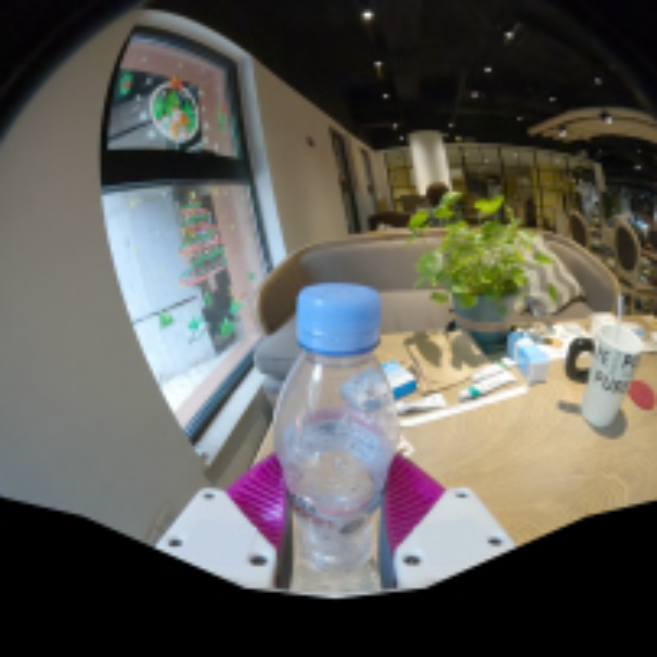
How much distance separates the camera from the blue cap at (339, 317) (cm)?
About 8.9 cm

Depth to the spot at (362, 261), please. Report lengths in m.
About 1.475 m

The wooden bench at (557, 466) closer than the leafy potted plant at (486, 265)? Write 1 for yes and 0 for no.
1

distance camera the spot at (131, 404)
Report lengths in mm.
About 596 mm

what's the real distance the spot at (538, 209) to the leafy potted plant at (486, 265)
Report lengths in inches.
About 257.7 in

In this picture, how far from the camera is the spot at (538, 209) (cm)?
About 455.9 cm

